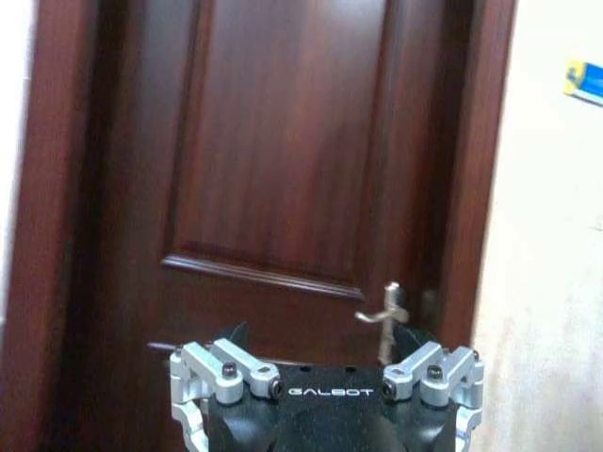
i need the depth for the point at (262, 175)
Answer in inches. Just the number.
26.2
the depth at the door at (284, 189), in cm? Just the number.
67.4
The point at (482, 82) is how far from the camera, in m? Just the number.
0.630
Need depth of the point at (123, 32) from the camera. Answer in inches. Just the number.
23.2
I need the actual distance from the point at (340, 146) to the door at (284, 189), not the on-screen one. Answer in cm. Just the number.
14.7
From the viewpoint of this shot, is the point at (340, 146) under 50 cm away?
no
